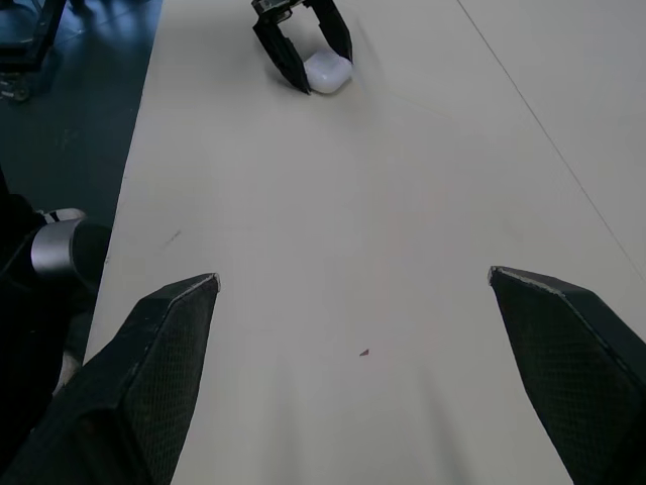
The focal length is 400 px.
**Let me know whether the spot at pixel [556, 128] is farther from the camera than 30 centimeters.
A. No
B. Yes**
B.

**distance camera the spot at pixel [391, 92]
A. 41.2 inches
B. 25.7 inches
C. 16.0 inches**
C.

